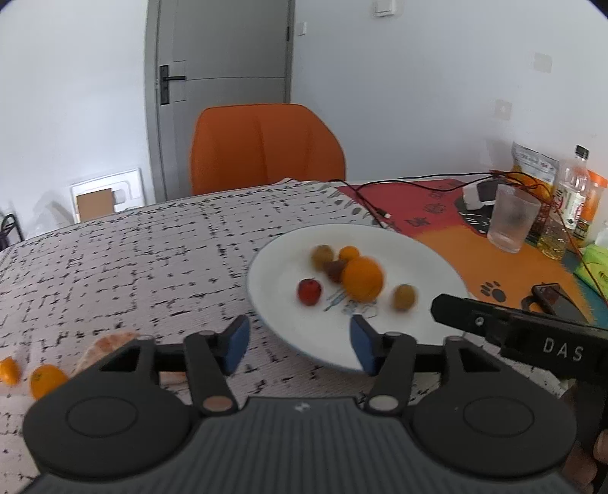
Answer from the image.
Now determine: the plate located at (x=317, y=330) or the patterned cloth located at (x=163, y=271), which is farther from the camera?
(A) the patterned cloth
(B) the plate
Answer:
(A)
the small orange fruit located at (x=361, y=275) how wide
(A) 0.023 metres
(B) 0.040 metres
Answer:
(B)
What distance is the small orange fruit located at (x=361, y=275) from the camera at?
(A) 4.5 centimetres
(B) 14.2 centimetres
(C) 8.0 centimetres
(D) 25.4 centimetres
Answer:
(D)
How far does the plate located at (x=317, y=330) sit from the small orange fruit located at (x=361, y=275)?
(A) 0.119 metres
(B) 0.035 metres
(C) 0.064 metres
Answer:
(C)
